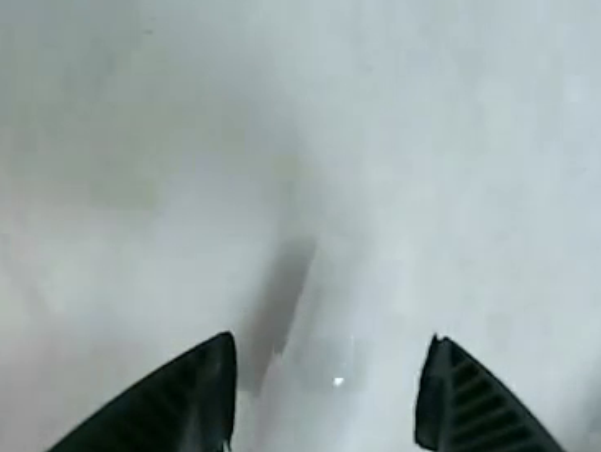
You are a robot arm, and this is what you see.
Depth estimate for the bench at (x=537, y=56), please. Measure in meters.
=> The camera is 0.170 m from the bench at (x=537, y=56).
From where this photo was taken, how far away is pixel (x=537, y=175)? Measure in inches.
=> Roughly 6.9 in.
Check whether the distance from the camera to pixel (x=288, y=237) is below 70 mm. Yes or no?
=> no
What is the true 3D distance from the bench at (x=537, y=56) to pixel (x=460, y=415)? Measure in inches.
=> I'd say 3.7 in.
